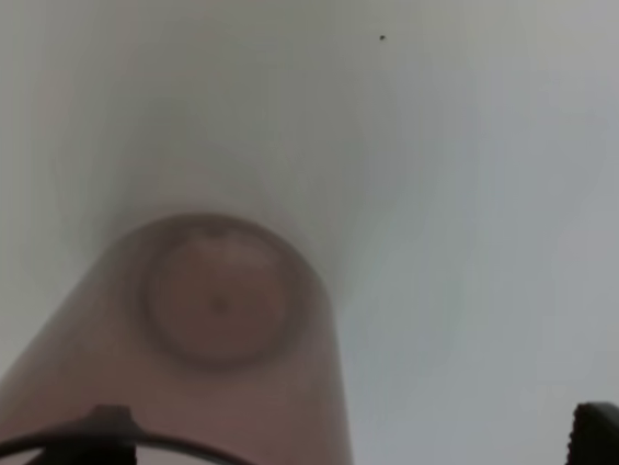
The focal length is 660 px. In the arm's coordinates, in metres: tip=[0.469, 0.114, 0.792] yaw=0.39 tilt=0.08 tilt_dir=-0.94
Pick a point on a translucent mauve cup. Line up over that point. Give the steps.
Translucent mauve cup: at (218, 330)
Going straight down, the gripper lands at: (338, 262)
Offset right in the picture ≈ -0.034 m
Offset up in the picture ≈ -0.019 m
Picture right, in the arm's axes = (cos(yaw), sin(yaw)) = (cos(0.39), sin(0.39)) = (0.925, 0.380)
Picture up, in the arm's axes = (-sin(yaw), cos(yaw)) = (-0.380, 0.925)
Move = offset right × picture right + offset up × picture up = -0.034 × (0.925, 0.380) + (-0.019) × (-0.380, 0.925) = (-0.024, -0.030) m
Target = tip + move = (0.469, 0.114) + (-0.024, -0.030) = (0.445, 0.084) m
Distance to move = √((-0.024)² + (-0.030)²) = 0.038 m
Lined up before moving (within 0.02 m)? 0.038 ≥ 0.02, so no
